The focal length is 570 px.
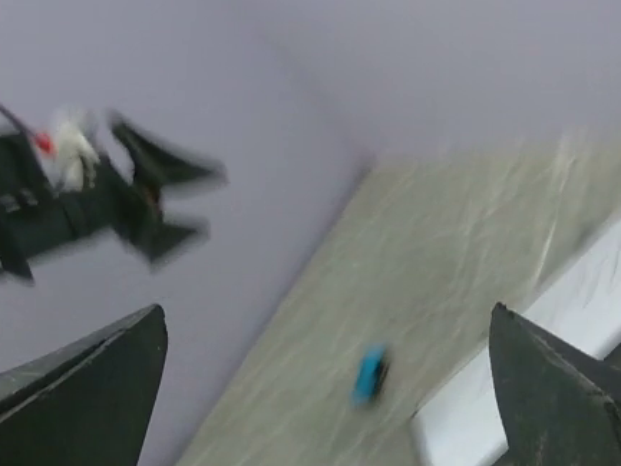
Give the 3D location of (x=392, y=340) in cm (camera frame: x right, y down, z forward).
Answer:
(11.5, 15.1, 78.4)

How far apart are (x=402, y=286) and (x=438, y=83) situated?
314mm

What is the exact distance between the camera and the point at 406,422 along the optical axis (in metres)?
0.671

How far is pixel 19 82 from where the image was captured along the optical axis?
82.4cm

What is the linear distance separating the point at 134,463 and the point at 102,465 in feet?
0.058

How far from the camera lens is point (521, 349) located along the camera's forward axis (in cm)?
11.8

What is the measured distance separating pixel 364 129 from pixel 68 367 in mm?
988

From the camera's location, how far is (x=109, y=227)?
0.582 metres

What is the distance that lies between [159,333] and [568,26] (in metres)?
0.676

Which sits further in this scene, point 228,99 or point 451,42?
point 228,99

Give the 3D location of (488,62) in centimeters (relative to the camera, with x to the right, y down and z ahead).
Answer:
(24.6, -23.6, 76.9)

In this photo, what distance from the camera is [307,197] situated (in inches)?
43.74

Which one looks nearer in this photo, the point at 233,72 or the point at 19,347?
the point at 19,347

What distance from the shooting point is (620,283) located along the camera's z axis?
0.435 m

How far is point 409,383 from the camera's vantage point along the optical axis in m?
0.711

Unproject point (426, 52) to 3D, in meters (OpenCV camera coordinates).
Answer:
(0.171, -0.264, 0.823)

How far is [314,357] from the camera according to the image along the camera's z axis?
86.7 centimetres

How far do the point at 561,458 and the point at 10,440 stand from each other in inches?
3.49

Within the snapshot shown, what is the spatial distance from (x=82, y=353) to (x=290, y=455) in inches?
27.66

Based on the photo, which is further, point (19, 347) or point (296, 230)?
point (296, 230)

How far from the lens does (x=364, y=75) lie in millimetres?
941

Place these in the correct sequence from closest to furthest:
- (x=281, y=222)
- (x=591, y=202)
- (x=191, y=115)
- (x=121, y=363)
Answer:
(x=121, y=363), (x=591, y=202), (x=191, y=115), (x=281, y=222)

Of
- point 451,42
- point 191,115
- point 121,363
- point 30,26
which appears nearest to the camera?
point 121,363
